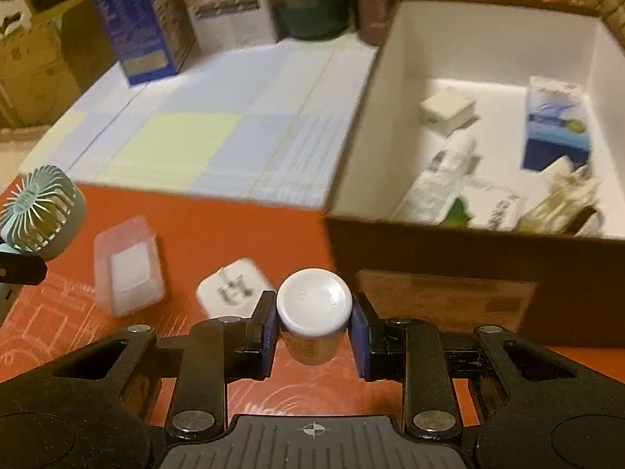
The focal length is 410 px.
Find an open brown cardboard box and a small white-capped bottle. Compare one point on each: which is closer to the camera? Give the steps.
Open brown cardboard box: at (523, 263), depth ≈ 18.8 cm
Small white-capped bottle: at (314, 302), depth ≈ 12.4 cm
Compare the depths: 12.4 < 18.8
Answer: small white-capped bottle
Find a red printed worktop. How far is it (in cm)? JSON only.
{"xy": [215, 220], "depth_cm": 38.7}
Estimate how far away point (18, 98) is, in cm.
117.7
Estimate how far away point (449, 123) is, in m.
0.398
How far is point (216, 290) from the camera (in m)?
0.295
